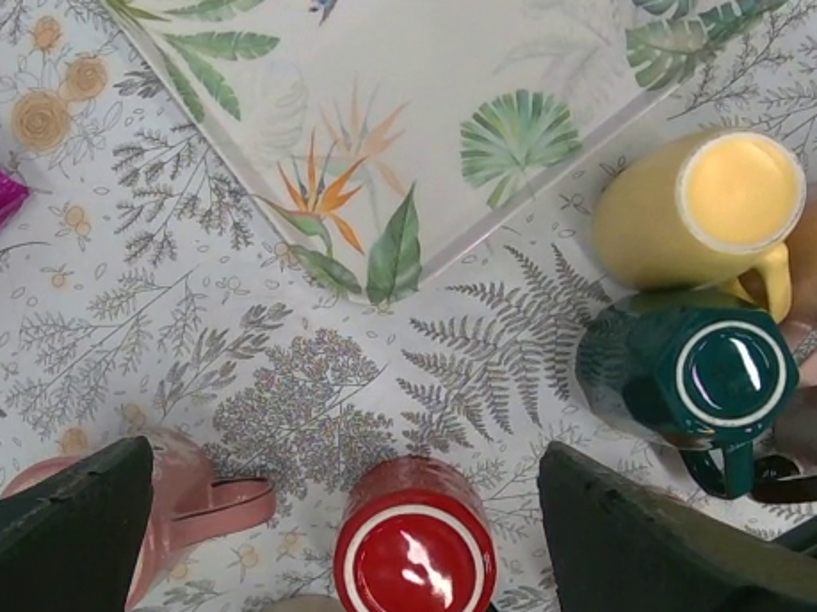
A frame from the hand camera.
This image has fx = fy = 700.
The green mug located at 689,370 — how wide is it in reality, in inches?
approx. 2.9in

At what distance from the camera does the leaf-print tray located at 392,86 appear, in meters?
approx. 0.416m

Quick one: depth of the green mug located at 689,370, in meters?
approx. 0.303m

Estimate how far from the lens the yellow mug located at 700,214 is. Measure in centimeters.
approx. 31.0cm

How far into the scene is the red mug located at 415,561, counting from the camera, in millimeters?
approx. 344mm

